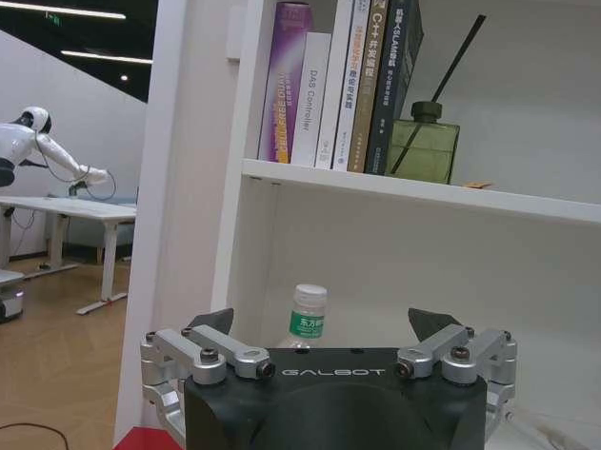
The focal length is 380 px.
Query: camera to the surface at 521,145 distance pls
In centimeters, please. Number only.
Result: 60.4
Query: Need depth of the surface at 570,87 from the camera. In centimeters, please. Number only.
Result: 59.0
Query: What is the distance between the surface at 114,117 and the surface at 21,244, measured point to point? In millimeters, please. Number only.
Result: 1879
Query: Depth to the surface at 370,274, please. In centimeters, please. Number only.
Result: 64.5
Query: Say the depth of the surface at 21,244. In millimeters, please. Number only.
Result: 3681
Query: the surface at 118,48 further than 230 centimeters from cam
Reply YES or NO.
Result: YES
